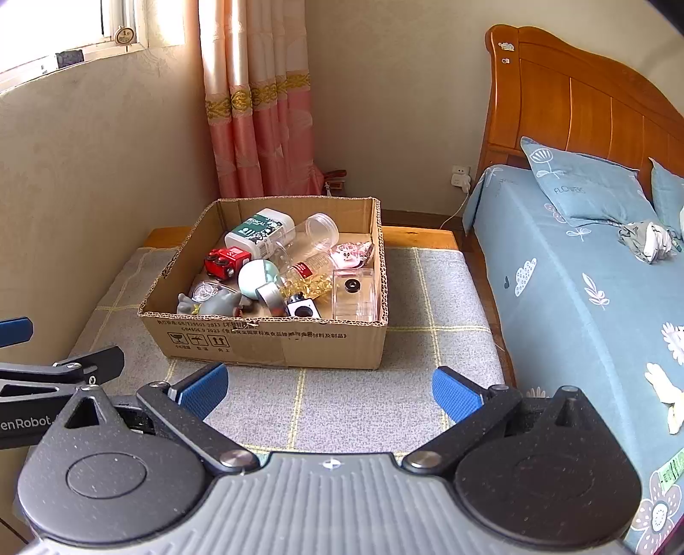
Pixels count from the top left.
Prompt: Quick one: depth of the point at (84, 163)?
Response: 13.6 in

Prompt: What's the straight distance from the point at (426, 65) over to the point at (556, 399)?
Response: 54.0 in

Prompt: distance from camera to the point at (426, 65)?
Response: 39.5 in

Prompt: Is the point at (99, 163) at less than 30 in from the camera? Reply YES or NO.
Response: YES

Prompt: Along the viewing direction, how far away is the point at (556, 399)?
Response: 2.8 in

Prompt: Which of the two, the point at (473, 175) or the point at (544, 356), is further from the camera?
Response: The point at (473, 175)

Prompt: Taking 10 in as the threshold, is the point at (331, 207) beyond it from the camera? Reply YES or NO.
Response: YES

Prompt: Estimate the true distance between the point at (473, 175) and the point at (544, 356).
Response: 38.8 in

